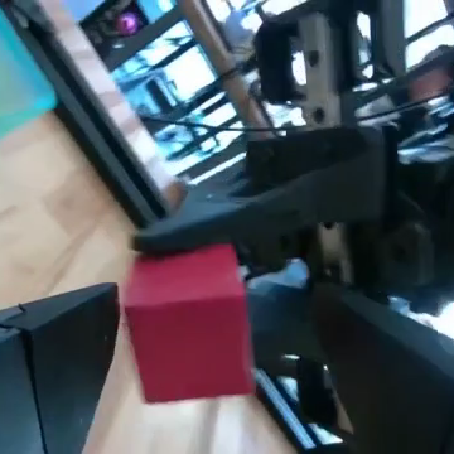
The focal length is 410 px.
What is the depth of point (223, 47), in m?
1.58
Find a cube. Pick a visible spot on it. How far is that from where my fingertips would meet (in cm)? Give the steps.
Where the fingertips would meet: at (217, 303), depth ≈ 11.0 cm
Cube: at (188, 320), depth ≈ 9.5 cm
Ahead = object depth − fingertip depth = 9.5 − 11.0 = -1.5 cm
Right of the fingertips ≈ -0.8 cm
Down from the fingertips ≈ 0.2 cm
Total distance = √(ahead² + right² + down²) = √((-1.5)² + (-0.8)² + 0.2²) = 1.7 cm
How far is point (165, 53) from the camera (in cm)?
245.6
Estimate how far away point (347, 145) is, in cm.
13.4
